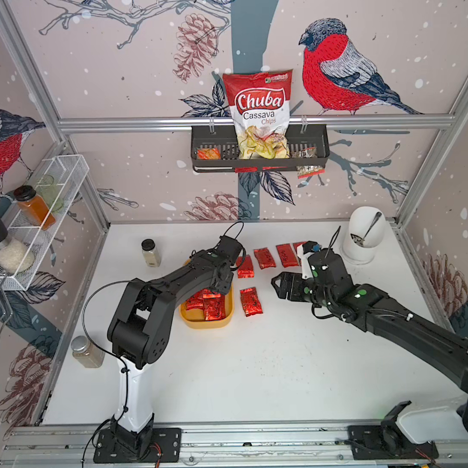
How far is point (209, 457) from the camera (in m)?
0.74
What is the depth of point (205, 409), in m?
0.80
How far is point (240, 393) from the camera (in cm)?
82.3
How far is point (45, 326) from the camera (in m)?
0.91
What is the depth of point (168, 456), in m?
0.73
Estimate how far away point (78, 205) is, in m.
1.10
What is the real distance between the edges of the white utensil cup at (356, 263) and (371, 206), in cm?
20.1
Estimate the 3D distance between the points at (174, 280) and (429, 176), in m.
0.97
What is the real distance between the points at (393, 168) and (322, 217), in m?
0.31
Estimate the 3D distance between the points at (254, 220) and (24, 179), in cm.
78.3
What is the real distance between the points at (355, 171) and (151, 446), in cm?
106.4
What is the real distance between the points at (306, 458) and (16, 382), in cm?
74.7
